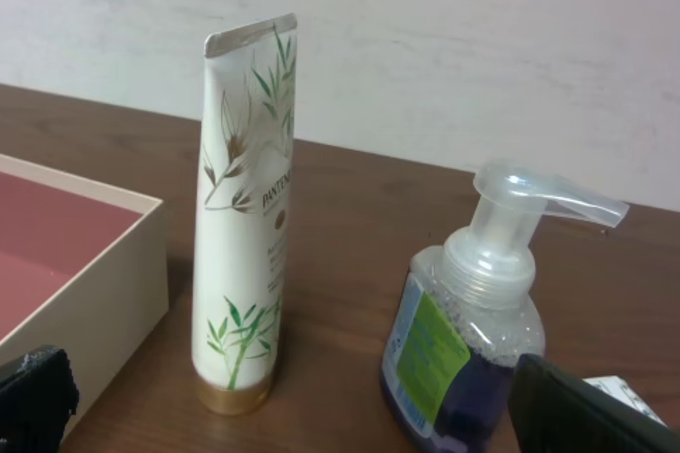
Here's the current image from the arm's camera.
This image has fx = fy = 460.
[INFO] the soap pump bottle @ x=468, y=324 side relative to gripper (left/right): Right
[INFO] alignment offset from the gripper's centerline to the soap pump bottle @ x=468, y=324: Right: 82 mm, down: 55 mm
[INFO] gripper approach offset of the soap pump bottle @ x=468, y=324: 95 mm
